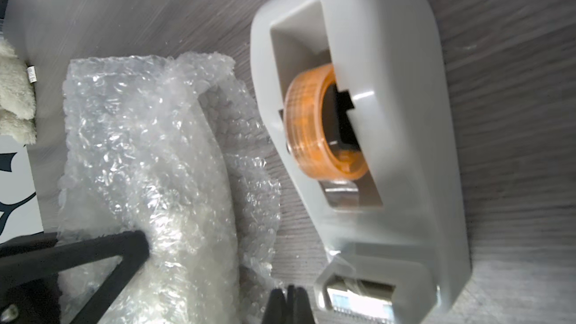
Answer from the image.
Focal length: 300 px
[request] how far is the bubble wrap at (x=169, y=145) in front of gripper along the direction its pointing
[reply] About 7.9 cm, forward only.
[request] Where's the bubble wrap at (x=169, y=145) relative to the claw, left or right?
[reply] Left, I think.
